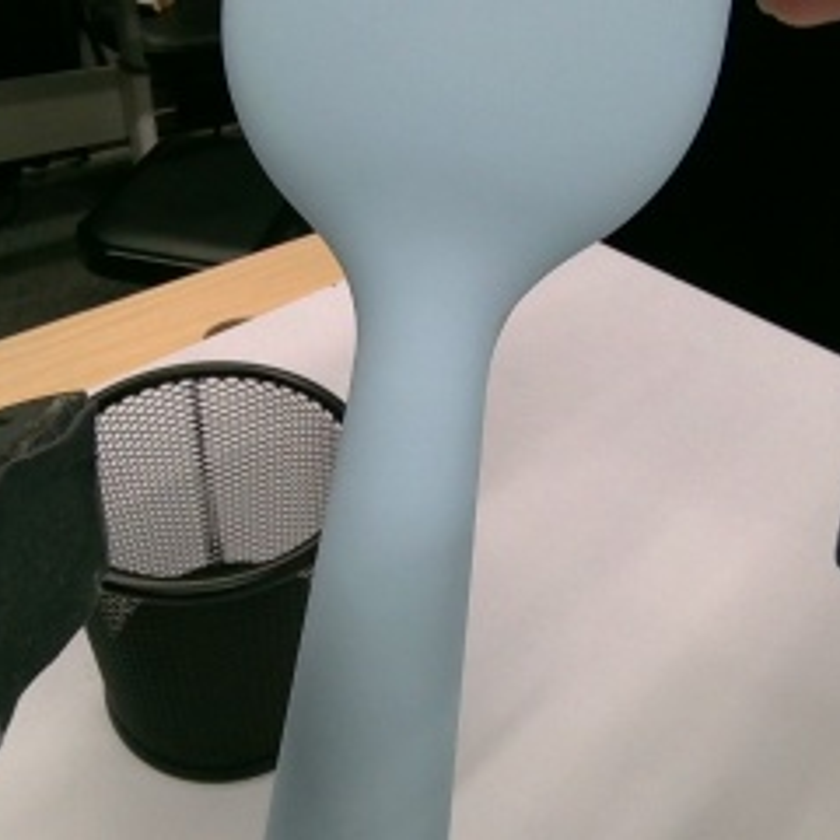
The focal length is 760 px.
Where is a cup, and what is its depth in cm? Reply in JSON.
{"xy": [215, 428], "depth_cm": 25.0}
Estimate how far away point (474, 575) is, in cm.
30.7
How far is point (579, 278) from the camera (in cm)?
50.7
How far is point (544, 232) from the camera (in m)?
0.107
